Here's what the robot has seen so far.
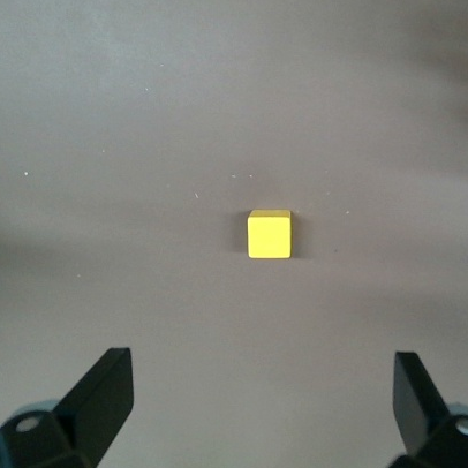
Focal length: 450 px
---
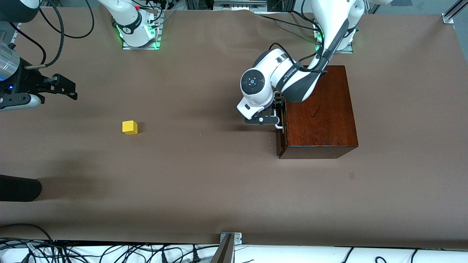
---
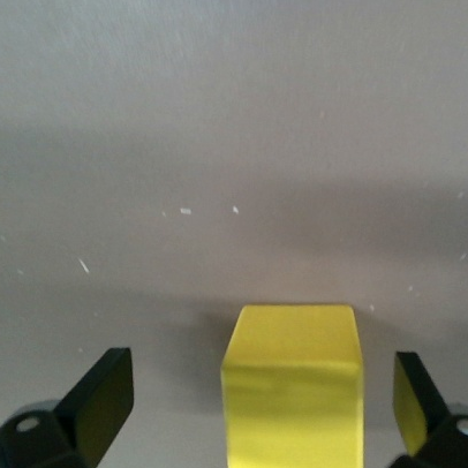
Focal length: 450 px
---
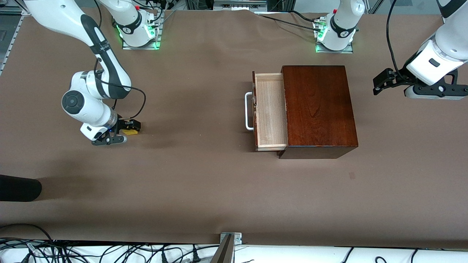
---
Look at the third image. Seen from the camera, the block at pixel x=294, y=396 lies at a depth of 152 mm.
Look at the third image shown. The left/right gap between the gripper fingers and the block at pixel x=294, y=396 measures 10 mm to the right.
